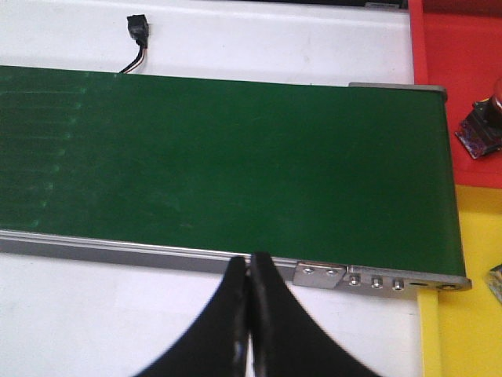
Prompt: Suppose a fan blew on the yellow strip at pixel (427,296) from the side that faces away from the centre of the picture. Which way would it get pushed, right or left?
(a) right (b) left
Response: (b) left

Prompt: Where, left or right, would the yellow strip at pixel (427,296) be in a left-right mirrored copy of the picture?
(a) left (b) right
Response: (a) left

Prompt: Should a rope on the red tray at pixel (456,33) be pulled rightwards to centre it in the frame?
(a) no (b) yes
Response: (a) no

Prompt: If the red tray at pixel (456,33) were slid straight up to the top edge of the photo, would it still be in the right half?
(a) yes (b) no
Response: (a) yes

